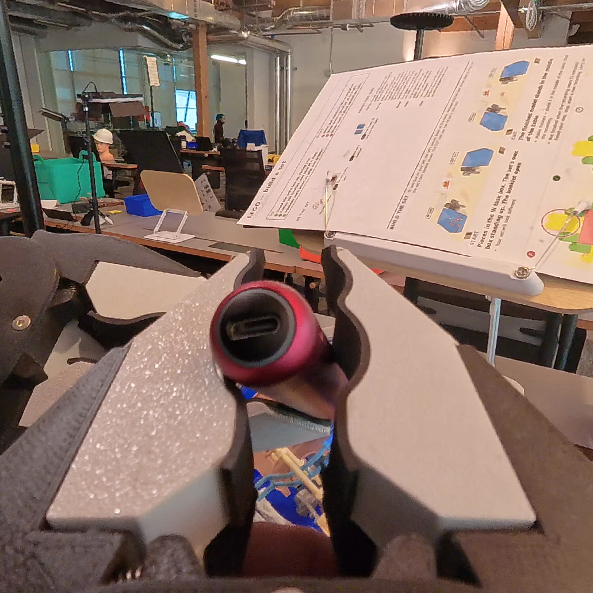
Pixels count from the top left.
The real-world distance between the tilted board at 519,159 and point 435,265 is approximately 5.4 in.
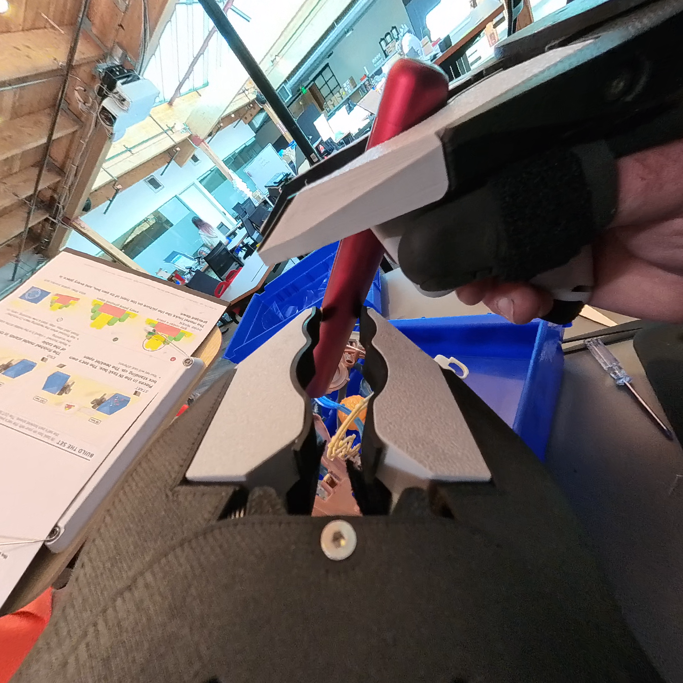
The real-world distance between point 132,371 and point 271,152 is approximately 217.5 in.
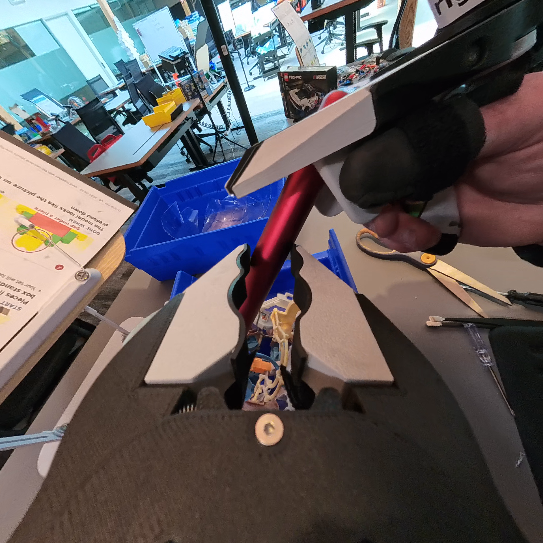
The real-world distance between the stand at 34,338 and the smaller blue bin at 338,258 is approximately 12.1 in.
